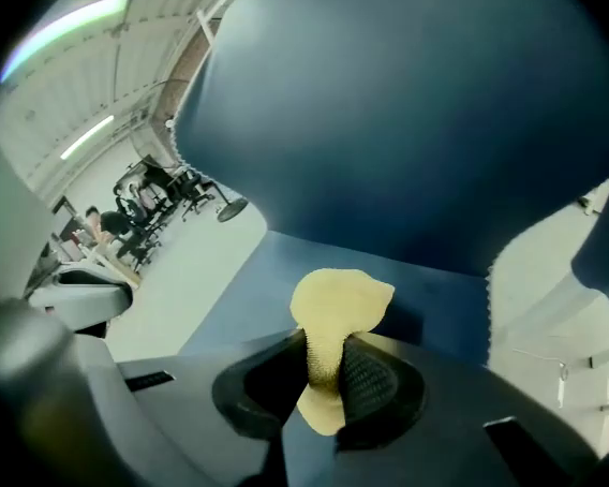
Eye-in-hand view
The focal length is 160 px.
Is the cloth at [336, 306] less than 20 centimetres away from where the picture was taken? (Use can't see it if it's out of view.)
=> yes
Is the surface at [224, 323] less than 50 centimetres from the camera?
=> yes
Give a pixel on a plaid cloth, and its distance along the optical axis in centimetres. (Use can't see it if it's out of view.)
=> can't see it
